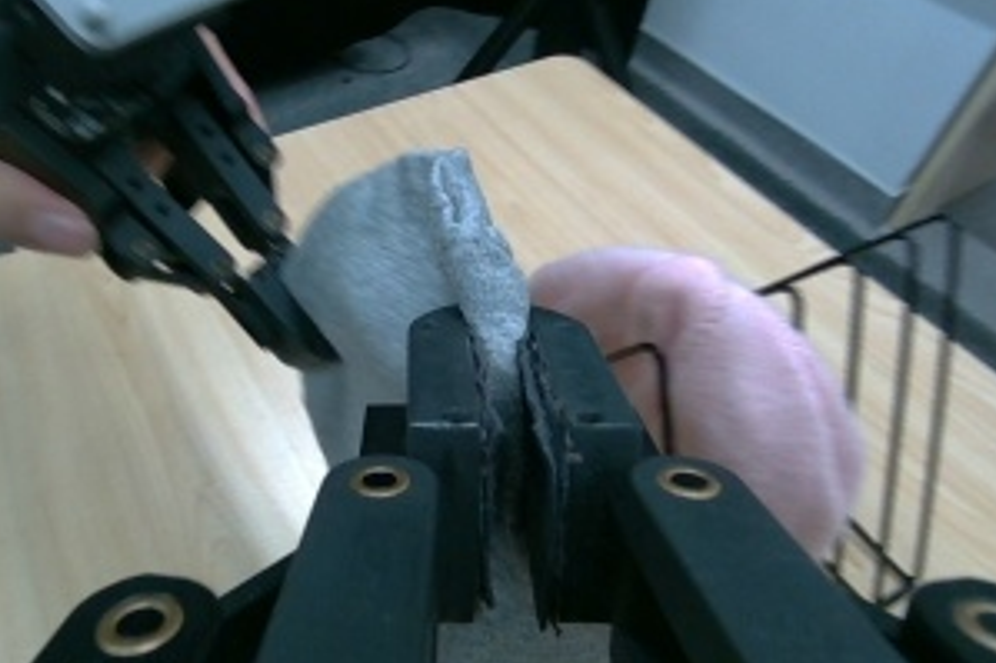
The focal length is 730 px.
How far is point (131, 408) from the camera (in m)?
0.421
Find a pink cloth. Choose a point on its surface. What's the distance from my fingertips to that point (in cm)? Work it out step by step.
Where the fingertips would meet: at (488, 362), depth ≈ 11.2 cm
Pink cloth: at (764, 421), depth ≈ 22.2 cm
Ahead = object depth − fingertip depth = 22.2 − 11.2 = 11.0 cm
Right of the fingertips ≈ 9.4 cm
Down from the fingertips ≈ 2.5 cm
Straight-line distance = √(ahead² + right² + down²) = √(11.0² + 9.4² + 2.5²) = 14.7 cm
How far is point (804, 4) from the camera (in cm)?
140.7
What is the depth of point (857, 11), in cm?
132.8
